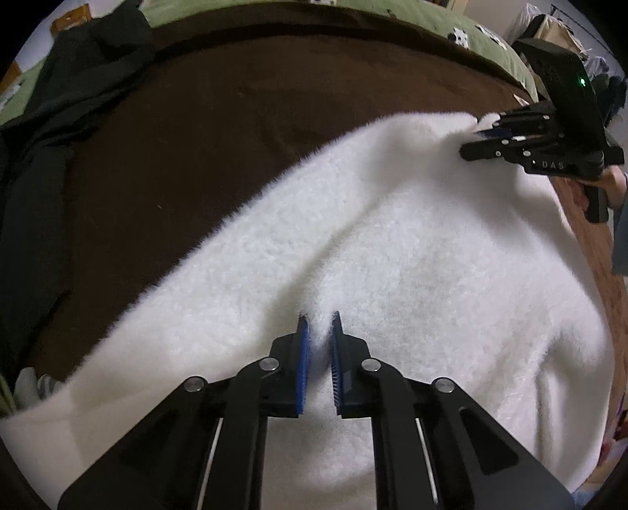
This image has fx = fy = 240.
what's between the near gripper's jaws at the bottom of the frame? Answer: fluffy white fabric
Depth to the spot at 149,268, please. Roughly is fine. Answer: ~0.14 m
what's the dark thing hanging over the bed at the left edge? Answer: a dark piece of cloth
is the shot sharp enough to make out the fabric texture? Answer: Yes, the fuzzy pile of the white fabric is clearly visible.
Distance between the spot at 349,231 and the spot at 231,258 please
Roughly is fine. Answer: ~0.07 m
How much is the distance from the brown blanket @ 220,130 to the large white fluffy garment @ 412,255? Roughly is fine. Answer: ~0.20 m
